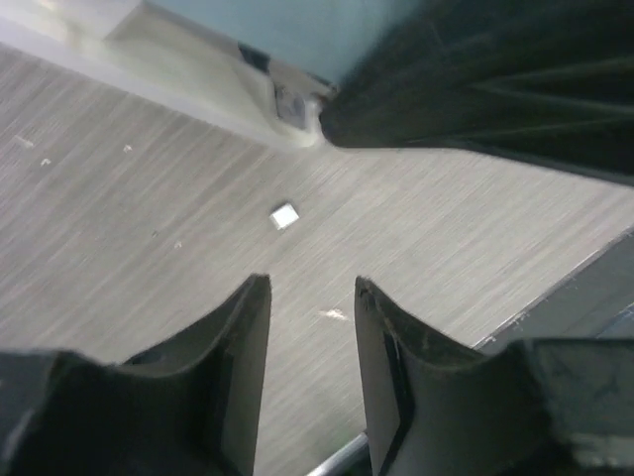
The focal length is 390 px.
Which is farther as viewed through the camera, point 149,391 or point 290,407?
point 290,407

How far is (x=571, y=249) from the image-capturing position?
11.65 inches

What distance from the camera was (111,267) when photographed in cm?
27.8

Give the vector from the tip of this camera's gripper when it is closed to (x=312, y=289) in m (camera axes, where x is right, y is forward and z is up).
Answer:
(-0.001, 0.141, -0.018)

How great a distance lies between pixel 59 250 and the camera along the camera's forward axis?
0.895 ft

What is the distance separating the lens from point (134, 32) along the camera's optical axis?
62 millimetres

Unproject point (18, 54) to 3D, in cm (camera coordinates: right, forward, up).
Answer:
(-18.9, 24.4, 11.8)

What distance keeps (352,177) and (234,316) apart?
188 mm

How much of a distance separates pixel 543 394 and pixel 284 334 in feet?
0.90

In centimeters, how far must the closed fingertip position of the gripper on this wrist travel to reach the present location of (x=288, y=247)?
13.5

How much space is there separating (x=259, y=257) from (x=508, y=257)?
188 millimetres

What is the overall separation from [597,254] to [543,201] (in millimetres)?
65

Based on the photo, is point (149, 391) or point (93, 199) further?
point (93, 199)

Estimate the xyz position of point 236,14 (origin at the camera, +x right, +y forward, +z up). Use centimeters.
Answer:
(-1.3, 6.0, 3.5)

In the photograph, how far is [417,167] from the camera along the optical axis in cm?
27.5

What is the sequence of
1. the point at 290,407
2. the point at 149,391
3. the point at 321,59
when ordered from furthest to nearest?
the point at 290,407
the point at 321,59
the point at 149,391

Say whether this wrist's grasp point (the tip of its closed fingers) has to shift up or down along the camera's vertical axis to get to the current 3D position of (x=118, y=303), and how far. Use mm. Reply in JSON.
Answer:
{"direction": "down", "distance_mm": 29}

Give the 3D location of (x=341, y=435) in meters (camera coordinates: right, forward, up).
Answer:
(0.019, 0.321, -0.162)

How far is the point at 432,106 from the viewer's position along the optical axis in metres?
0.06

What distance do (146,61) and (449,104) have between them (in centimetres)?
5.0

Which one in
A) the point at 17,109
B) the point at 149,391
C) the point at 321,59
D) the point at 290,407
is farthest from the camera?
the point at 290,407

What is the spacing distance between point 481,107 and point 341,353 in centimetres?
26.7

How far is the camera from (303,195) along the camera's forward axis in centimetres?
27.4

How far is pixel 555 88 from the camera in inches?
2.08

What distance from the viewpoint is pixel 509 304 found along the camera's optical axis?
30.3 cm

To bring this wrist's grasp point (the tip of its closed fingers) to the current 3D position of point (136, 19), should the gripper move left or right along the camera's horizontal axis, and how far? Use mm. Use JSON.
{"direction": "left", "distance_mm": 26}
